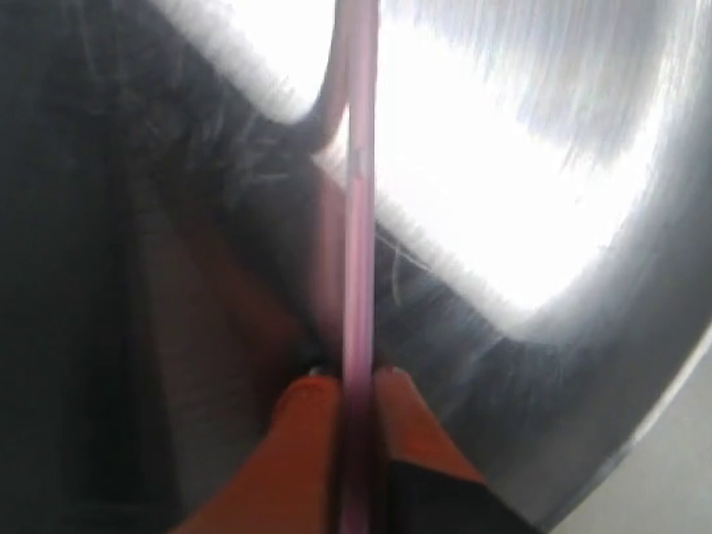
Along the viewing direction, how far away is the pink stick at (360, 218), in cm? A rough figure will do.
The camera is 11 centimeters from the pink stick at (360, 218).
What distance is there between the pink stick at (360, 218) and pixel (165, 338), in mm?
Looks like 40 millimeters.
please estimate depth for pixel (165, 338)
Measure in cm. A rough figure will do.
Close to 11 centimeters.
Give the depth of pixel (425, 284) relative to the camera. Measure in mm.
Approximately 121 millimeters.
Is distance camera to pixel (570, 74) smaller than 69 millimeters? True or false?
False
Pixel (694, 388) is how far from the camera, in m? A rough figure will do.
It's 0.15 meters away.
